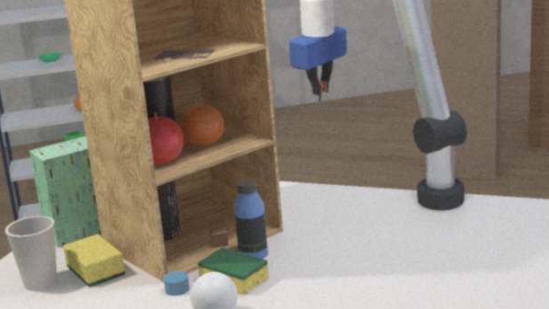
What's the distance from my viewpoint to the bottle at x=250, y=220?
That's 1.33 metres.
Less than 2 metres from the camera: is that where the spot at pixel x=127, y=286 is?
yes
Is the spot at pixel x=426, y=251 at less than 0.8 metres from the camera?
no
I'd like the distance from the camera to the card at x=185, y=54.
The camera is 1.31 metres from the card at x=185, y=54.
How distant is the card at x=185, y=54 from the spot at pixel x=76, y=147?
That's roughly 0.28 metres.
